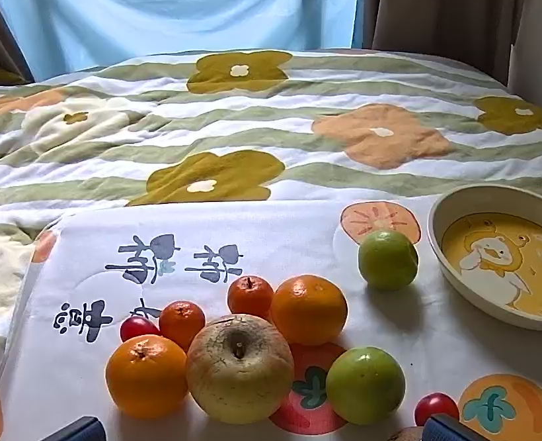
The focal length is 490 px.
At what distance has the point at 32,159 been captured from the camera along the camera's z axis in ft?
3.364

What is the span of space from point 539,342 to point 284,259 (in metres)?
0.247

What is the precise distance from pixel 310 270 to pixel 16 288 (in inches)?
19.82

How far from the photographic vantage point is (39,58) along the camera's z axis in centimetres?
162.1

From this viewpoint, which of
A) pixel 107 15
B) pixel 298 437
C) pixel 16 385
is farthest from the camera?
pixel 107 15

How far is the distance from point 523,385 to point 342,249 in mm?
211

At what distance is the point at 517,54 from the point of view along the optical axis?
145.9 cm

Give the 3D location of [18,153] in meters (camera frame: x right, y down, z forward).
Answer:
(-0.580, -0.174, 1.035)

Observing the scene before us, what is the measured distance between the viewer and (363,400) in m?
0.299

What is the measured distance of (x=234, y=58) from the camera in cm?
135.5

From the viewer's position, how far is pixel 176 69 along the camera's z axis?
4.386 feet

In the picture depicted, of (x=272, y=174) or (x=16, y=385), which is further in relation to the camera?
(x=272, y=174)

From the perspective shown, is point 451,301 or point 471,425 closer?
point 471,425

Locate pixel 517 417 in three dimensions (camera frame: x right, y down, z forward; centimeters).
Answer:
(18.9, 14.2, 31.9)

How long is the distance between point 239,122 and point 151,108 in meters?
0.253

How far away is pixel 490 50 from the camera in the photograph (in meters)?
1.541

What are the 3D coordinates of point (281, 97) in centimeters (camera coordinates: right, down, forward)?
(2.5, -30.5, 118.9)

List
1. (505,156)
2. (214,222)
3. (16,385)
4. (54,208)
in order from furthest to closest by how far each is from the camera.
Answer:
(505,156)
(54,208)
(214,222)
(16,385)

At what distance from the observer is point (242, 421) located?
11.64 inches

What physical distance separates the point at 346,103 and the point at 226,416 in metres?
0.972

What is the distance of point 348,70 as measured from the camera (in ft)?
4.238

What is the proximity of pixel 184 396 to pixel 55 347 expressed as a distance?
0.141 meters

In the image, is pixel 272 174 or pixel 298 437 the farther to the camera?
pixel 272 174
